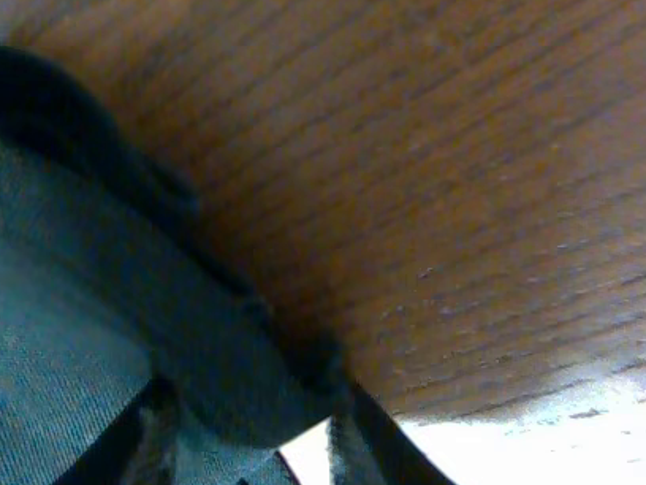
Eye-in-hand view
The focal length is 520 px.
Query: What depth would a depth sensor at the camera report for the spot at (580, 194)?
a) 3.0 inches
b) 1.4 inches
Result: a) 3.0 inches
Query: Estimate the distance from the camera to the spot at (409, 61).
a) 2.9 inches
b) 1.9 inches
Result: a) 2.9 inches
Query: Checking: how far is the spot at (22, 390) from my camera right now?
a) 6.1 inches
b) 3.7 inches
Result: b) 3.7 inches
Query: Find the distance between the spot at (616, 216) and the camera.
a) 11.8 inches
b) 5.9 inches
c) 3.0 inches
d) 23.5 inches
Result: c) 3.0 inches
Query: What is the depth value of the spot at (53, 129)?
a) 11.6 inches
b) 5.9 inches
c) 1.6 inches
d) 3.0 inches
Result: d) 3.0 inches
Query: how far the spot at (616, 216) from the spot at (534, 205)
(in inches)
Result: 0.4 inches.
